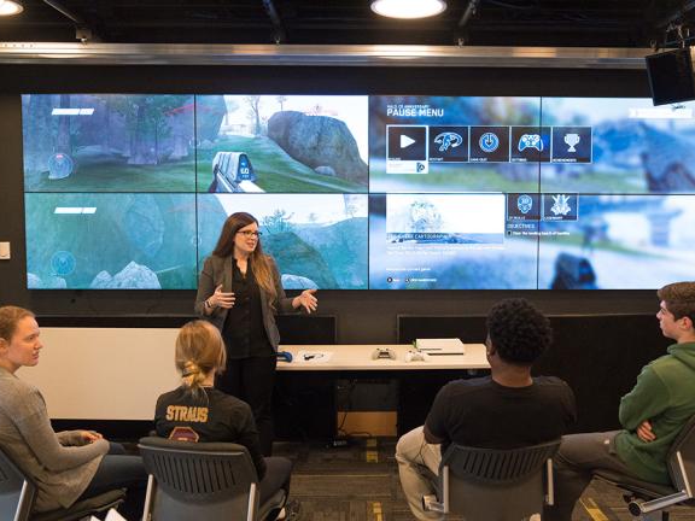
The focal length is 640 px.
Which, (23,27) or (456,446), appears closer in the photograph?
(456,446)

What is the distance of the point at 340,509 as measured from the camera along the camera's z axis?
351 centimetres

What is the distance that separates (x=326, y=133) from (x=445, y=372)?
1.87 meters

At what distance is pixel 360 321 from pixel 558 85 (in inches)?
86.1

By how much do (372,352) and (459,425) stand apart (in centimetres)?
193

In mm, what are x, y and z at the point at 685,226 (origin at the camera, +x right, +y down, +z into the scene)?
(2401, -244, 4551)

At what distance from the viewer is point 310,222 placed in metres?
4.47

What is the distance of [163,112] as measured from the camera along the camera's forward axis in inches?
174

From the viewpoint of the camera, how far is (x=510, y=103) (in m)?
4.47

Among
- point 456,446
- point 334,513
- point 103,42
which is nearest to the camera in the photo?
point 456,446

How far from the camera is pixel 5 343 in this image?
2.35 metres

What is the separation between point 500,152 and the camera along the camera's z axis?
447 centimetres

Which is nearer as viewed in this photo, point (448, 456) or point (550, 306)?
point (448, 456)

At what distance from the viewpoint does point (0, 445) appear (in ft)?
7.08

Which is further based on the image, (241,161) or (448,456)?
(241,161)

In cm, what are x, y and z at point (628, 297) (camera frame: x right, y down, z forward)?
(205, 27, 469)

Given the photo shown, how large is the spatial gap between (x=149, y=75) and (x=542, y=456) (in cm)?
366

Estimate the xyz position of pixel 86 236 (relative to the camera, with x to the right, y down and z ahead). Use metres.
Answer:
(-1.81, -0.16, 4.45)

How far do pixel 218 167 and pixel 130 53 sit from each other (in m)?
0.90

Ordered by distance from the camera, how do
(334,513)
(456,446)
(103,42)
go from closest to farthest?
(456,446) < (334,513) < (103,42)

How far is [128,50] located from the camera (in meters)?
4.08

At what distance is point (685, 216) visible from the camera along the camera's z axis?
4551 mm

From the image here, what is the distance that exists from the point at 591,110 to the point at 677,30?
722 millimetres
